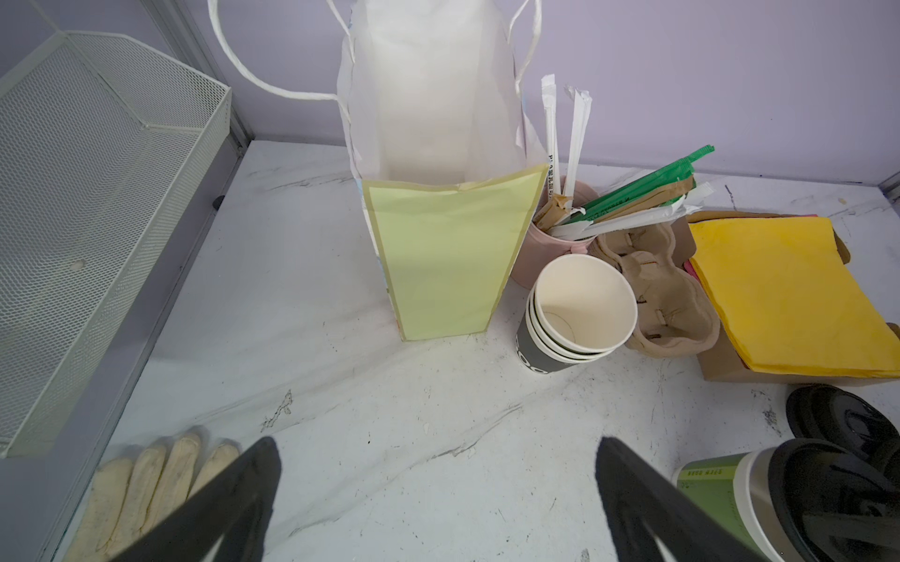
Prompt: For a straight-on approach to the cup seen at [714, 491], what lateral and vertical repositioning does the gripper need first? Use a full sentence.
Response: The gripper is lined up with the cup seen at [714, 491] once it moves 0.246m to the right and 0.199m down.

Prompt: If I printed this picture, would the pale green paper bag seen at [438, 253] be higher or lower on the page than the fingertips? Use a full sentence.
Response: The pale green paper bag seen at [438, 253] is higher in the picture.

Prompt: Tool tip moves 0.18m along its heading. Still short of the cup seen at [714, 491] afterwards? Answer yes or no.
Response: No

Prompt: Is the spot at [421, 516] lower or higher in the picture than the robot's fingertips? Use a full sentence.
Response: In the picture, the spot at [421, 516] appears lower than the robot's fingertips.

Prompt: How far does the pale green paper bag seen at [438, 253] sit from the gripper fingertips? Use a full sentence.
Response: The gap from the gripper tips to the pale green paper bag seen at [438, 253] is around 0.159m.

